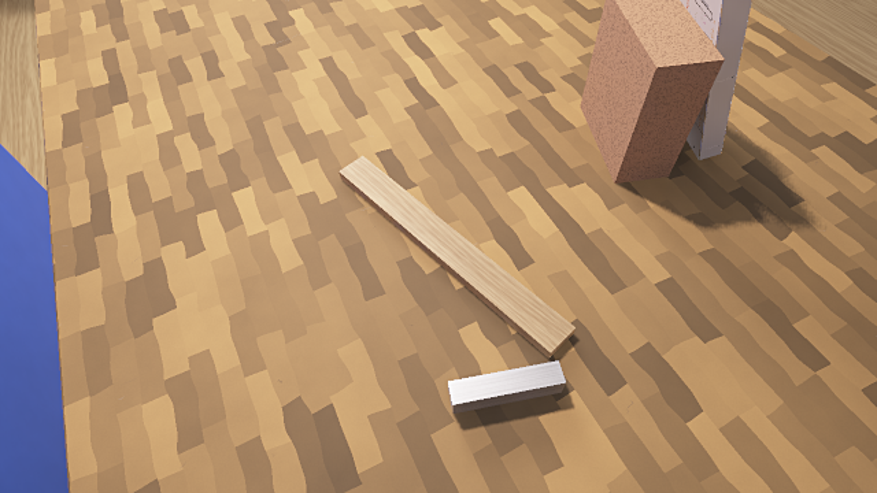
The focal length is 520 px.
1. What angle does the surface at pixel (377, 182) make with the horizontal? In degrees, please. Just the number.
0
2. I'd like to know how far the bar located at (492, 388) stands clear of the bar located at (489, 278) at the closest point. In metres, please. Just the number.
0.008
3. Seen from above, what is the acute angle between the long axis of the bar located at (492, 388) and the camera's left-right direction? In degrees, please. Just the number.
10
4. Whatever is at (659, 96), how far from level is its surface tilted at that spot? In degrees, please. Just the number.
90
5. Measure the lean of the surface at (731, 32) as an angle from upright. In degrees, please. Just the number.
0
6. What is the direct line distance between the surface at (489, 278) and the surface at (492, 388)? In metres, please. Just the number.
0.074
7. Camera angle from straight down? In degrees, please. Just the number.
35
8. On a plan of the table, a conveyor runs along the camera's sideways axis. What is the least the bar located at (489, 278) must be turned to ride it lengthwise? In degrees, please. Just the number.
47
